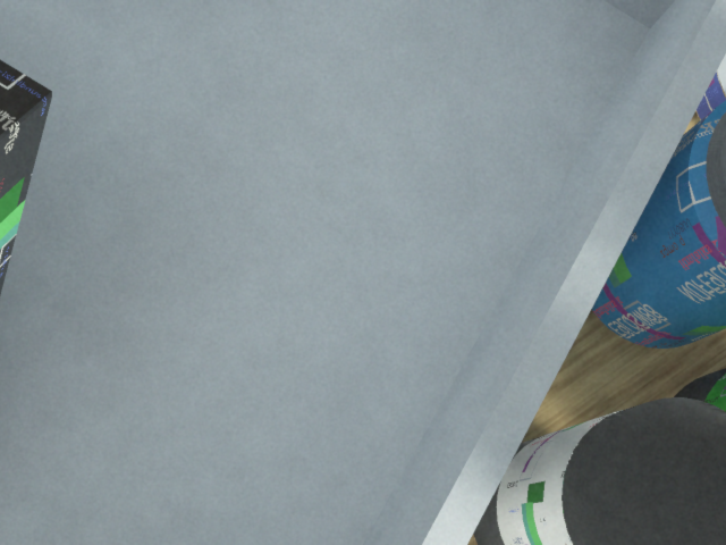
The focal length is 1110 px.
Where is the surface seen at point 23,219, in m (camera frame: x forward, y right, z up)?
(0.452, -0.138, 0.021)

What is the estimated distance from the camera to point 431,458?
15.91 inches

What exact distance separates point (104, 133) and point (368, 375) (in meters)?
0.15

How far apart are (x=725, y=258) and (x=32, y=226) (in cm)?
26.8

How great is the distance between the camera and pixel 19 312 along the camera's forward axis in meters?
0.44

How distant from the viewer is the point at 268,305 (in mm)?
459

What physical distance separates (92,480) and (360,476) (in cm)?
10.5

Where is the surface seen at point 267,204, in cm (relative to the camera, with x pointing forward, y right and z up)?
(47.0, -4.0, 2.8)

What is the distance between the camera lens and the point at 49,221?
1.489 feet

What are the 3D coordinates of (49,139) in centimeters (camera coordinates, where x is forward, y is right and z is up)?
(46.2, -13.0, 5.5)

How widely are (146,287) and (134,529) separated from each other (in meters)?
0.10

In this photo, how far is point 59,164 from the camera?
0.46 metres

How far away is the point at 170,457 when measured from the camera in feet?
1.44

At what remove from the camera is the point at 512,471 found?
0.41 meters

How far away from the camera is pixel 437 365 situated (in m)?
0.46

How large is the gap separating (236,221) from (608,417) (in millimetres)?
187

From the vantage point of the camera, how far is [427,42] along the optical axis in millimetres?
500
